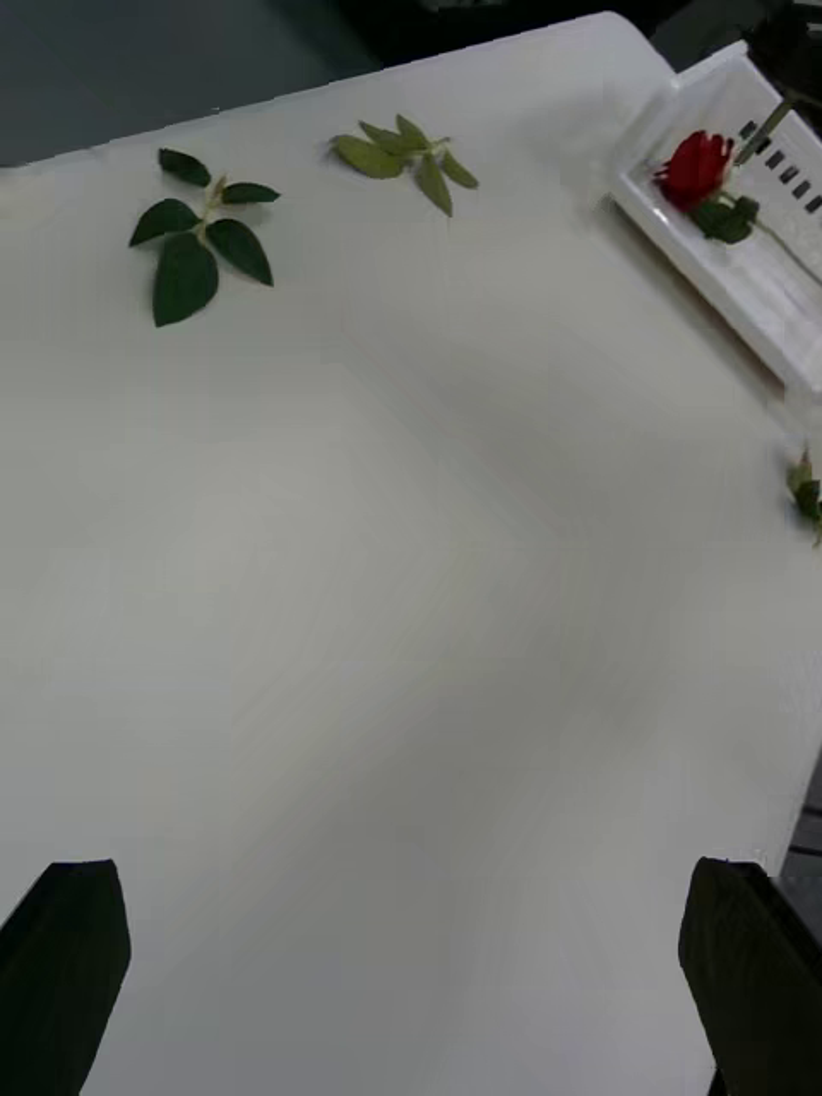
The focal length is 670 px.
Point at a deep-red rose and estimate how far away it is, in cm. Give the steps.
Location: (694, 170)
Edge pixels: (675, 152), (718, 186)
Size in the image = √((718 − 675)² + (186 − 152)²) = 55 px
True size ≈ 6.3 cm
Depth = focal length × true size / size in the image = 670 × 6.3 / 55 = 76.7 cm
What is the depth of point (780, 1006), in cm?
8.2
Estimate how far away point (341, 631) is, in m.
0.413
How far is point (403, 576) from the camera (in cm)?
44.6
